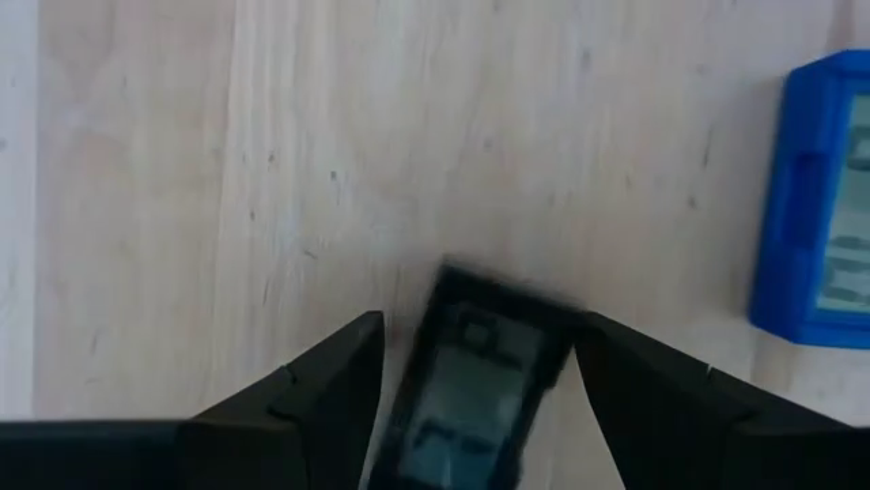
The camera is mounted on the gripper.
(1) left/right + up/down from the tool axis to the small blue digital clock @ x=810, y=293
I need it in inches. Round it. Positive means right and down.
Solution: [3, -1]
